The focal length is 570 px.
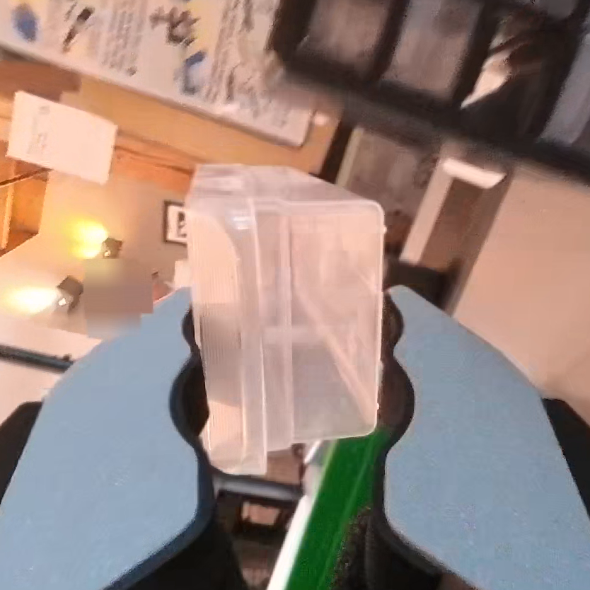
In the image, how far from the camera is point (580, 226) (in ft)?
1.191

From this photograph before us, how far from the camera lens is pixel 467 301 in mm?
485

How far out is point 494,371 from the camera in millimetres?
98

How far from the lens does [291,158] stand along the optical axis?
51.7 cm

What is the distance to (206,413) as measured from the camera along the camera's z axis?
0.106m

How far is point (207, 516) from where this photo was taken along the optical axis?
71mm

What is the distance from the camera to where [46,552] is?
0.067m

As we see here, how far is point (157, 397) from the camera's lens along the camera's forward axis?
92 mm
